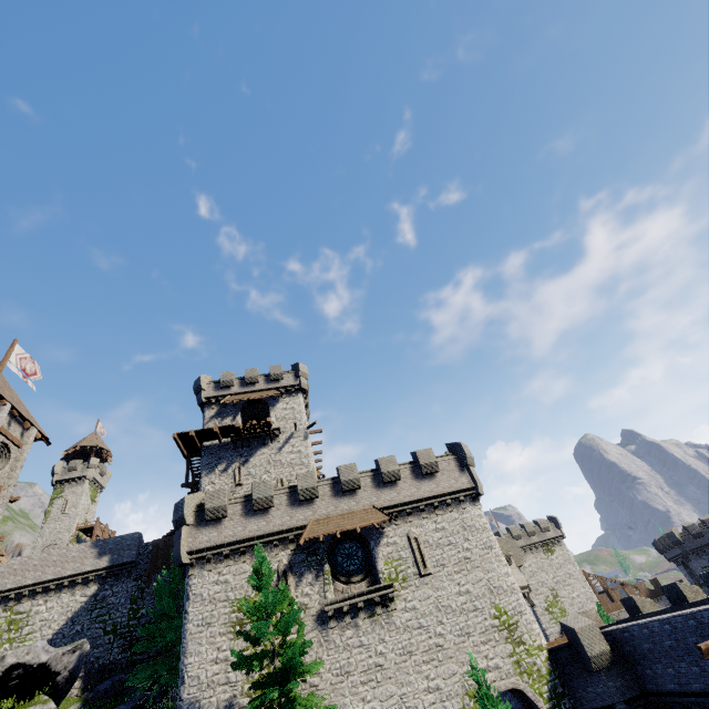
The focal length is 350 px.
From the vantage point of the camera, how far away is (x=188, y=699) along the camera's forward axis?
17547 mm

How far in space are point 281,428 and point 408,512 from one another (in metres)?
15.3

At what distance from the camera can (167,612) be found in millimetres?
25344

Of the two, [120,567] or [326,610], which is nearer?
[326,610]

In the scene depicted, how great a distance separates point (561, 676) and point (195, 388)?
35504mm

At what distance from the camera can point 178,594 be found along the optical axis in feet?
85.6

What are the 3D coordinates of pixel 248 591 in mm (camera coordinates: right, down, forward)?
(-6207, 13875, 20797)

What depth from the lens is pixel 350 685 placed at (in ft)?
60.1

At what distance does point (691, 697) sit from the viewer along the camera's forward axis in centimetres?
1588

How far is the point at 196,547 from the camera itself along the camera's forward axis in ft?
71.5

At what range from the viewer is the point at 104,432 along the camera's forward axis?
72312 mm

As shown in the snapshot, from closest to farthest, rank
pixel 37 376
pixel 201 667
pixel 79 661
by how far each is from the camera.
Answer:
pixel 201 667 → pixel 79 661 → pixel 37 376

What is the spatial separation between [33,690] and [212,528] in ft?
39.0

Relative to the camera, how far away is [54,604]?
30156mm

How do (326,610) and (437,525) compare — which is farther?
(437,525)

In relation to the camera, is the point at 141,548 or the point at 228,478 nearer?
the point at 228,478

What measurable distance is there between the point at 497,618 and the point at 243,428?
23.8m

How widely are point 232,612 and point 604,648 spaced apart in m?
20.1

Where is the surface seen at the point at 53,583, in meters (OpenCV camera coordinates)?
(-26.13, 19.87, 30.80)

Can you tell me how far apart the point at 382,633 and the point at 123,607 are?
965 inches

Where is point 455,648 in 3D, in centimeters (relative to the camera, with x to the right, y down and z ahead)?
(562, 1631, 1966)

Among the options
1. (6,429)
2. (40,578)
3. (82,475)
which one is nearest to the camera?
(6,429)

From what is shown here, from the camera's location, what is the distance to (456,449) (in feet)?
90.3
